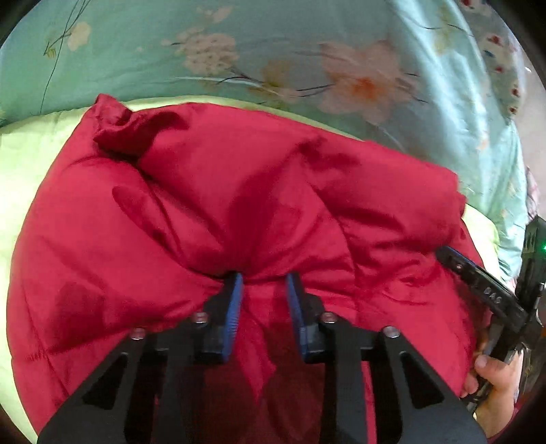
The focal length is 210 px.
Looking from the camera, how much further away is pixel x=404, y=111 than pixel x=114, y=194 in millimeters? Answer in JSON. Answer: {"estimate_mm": 78}
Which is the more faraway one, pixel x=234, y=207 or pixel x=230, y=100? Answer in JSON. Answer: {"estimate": "pixel x=230, y=100"}
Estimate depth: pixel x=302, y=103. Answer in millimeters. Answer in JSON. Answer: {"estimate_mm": 180}
